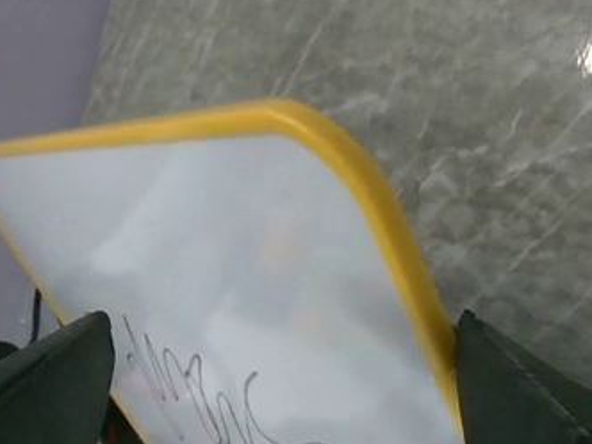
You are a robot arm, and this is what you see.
does the point at (95, 250) sit closer to the lens than the point at (378, 15) does
(yes/no) Yes.
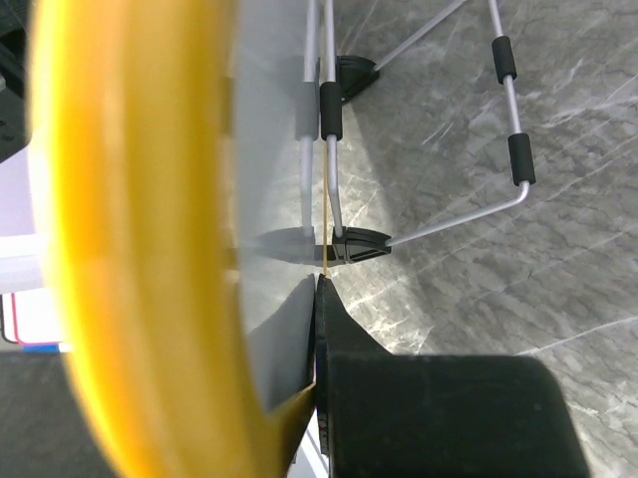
does the point at (522, 260) sit closer to the lens than the point at (610, 157) does
(yes/no) No.
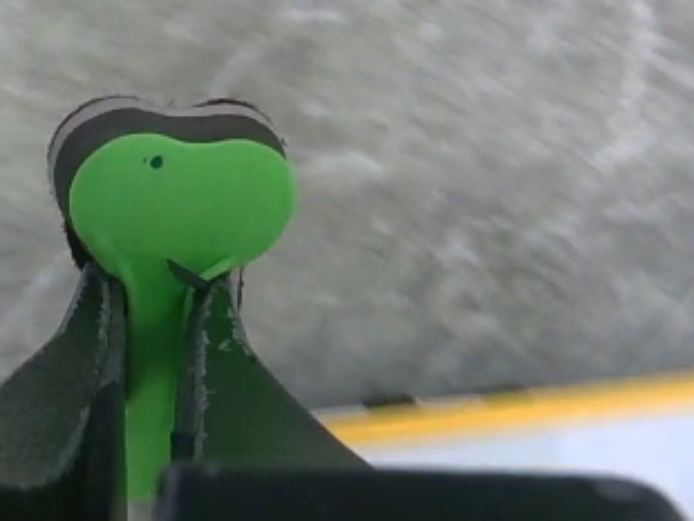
does the point at (663, 356) sit closer to the lens than the point at (19, 25) does
(yes/no) No.
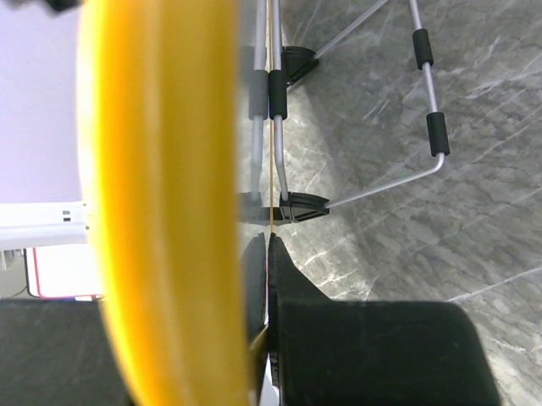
does the point at (314, 70) sit closer to the lens than the point at (288, 282) does
(yes/no) No.
